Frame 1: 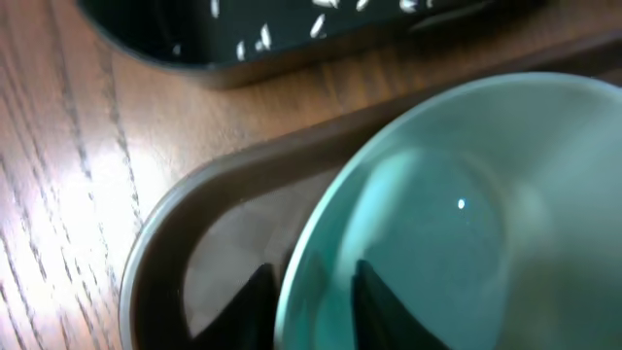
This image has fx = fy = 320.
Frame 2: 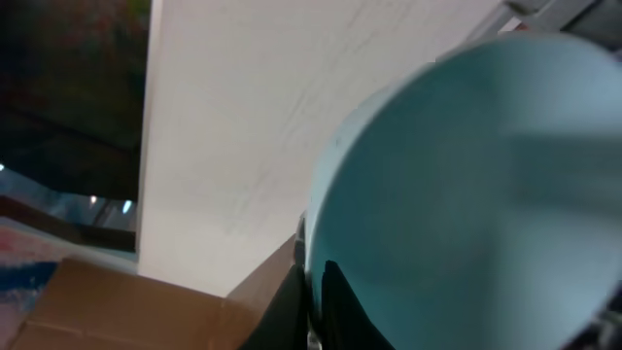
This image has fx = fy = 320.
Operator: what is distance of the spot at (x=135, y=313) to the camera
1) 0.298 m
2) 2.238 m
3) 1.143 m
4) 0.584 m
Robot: 3
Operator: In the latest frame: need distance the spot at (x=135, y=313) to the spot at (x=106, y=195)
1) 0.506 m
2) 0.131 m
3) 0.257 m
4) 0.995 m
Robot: 1
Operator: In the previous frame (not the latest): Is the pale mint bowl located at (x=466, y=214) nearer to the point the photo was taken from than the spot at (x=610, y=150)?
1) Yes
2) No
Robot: 2
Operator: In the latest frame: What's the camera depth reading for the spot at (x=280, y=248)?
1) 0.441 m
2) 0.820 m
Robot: 2
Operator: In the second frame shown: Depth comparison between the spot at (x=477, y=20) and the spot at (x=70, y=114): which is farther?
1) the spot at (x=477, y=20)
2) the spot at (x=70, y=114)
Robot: 2
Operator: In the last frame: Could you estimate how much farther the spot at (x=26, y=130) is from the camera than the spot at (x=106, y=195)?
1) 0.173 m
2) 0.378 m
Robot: 2
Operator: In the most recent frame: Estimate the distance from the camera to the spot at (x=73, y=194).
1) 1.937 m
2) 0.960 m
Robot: 2
